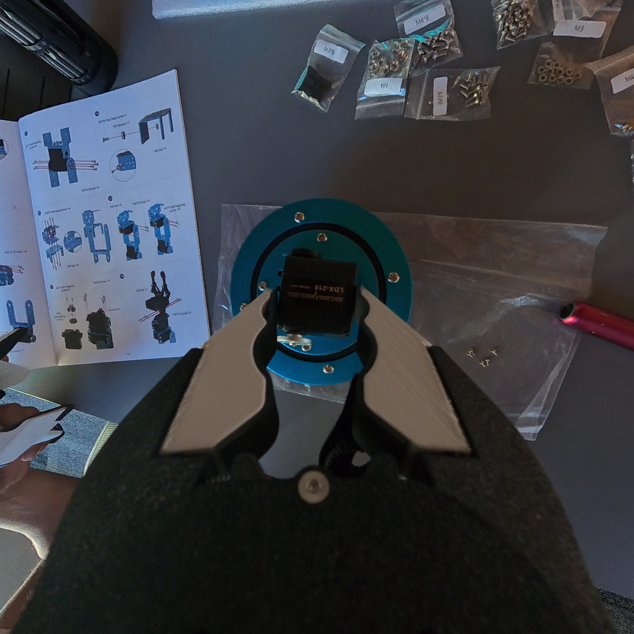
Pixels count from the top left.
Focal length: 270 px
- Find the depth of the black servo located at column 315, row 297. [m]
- 0.140m
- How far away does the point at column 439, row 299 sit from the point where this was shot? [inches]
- 8.9in
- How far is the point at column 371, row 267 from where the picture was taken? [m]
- 0.164m
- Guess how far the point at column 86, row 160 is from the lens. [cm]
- 29.1cm
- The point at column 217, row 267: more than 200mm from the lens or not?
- Yes
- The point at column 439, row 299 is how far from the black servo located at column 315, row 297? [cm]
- 13.4cm
